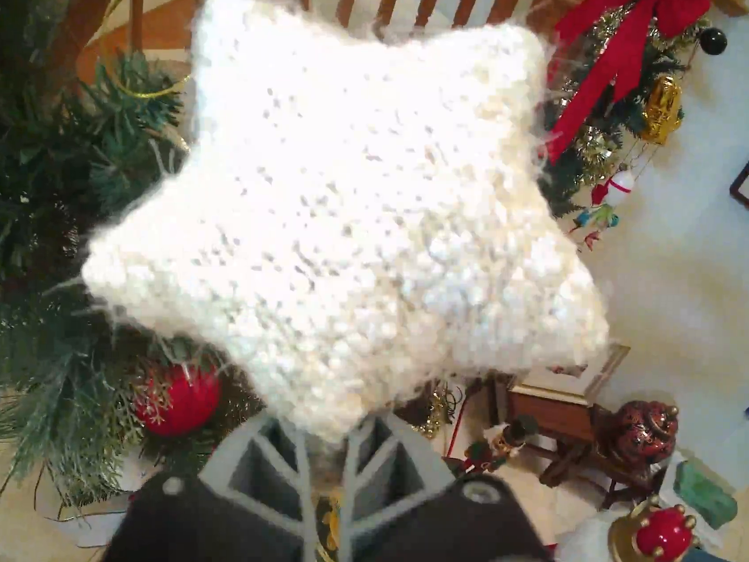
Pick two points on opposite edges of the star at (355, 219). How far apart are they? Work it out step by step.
Actual size ≈ 8.1 cm
Opposite edges: (326, 441), (380, 41)
Size in the image = √((380 - 326)² + (441 - 41)²) = 404 px
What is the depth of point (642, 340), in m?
1.26
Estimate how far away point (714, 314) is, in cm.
111.4
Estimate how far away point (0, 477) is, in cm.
108.0
